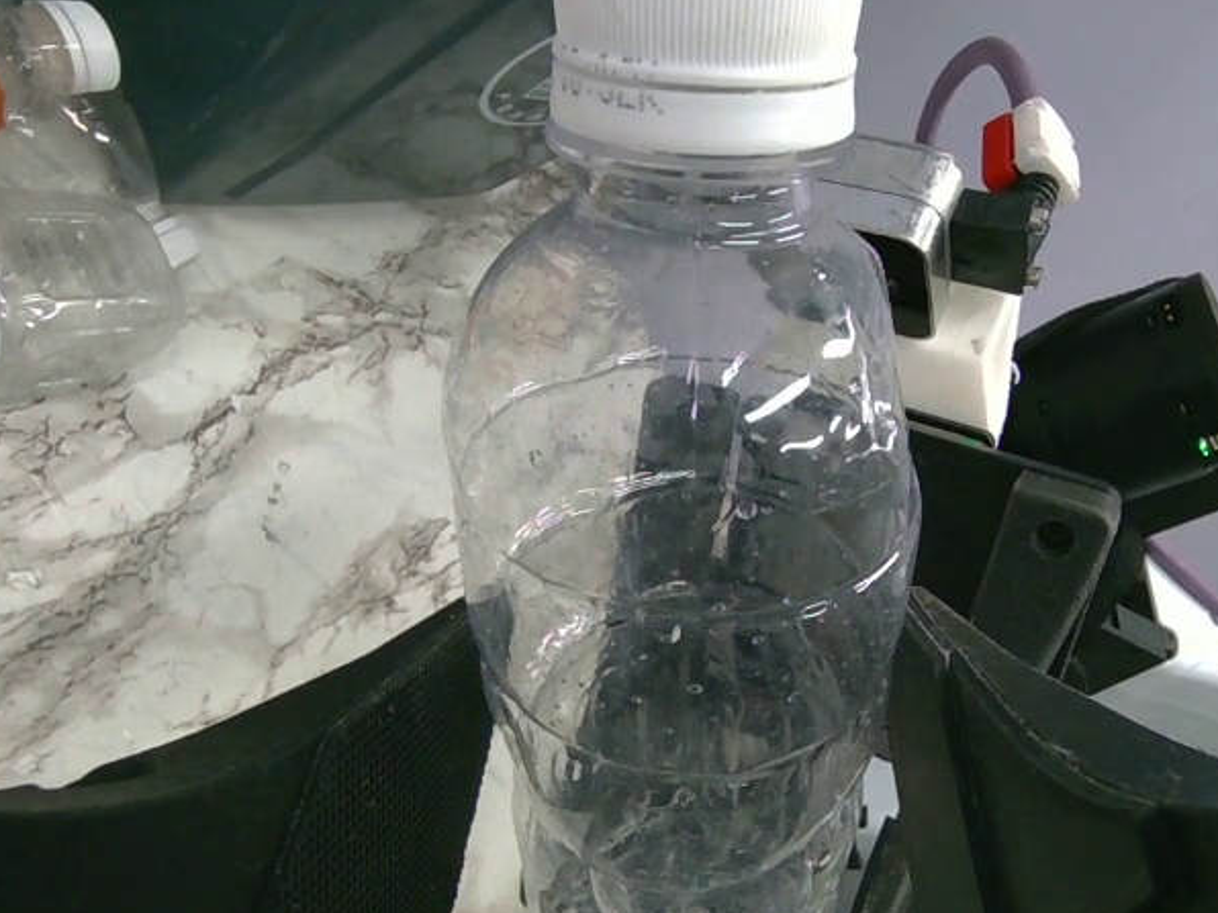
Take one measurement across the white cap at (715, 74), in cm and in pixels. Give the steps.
Real size ≈ 3.2 cm
Opposite edges: (554, 74), (853, 74)
Size in the image = 853 − 554 = 299 px
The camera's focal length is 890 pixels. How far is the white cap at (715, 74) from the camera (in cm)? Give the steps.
Distance = focal length × real size ÷ size in the image = 890 × 3.2 ÷ 299 = 9.5 cm
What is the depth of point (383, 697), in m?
0.095
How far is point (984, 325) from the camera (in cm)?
20.2
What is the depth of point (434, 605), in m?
0.487
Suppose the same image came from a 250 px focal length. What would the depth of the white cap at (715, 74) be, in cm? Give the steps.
Distance = focal length × real size ÷ size in the image = 250 × 3.2 ÷ 299 = 2.7 cm
